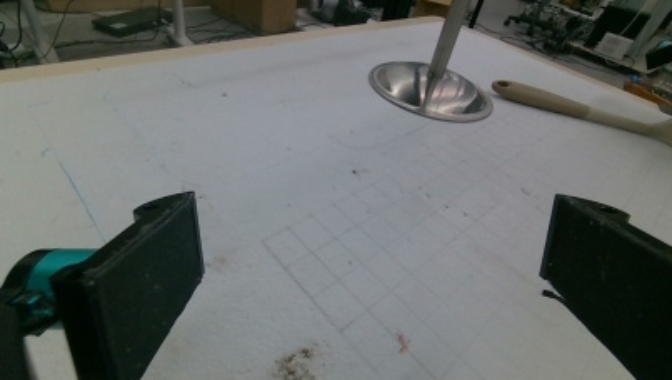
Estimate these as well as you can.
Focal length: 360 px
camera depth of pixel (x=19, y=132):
26 centimetres
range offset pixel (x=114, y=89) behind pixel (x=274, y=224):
9 centimetres
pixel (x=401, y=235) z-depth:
24 centimetres
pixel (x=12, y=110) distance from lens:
27 centimetres
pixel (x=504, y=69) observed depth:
54 centimetres
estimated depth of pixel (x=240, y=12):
210 centimetres
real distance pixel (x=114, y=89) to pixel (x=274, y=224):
22 centimetres
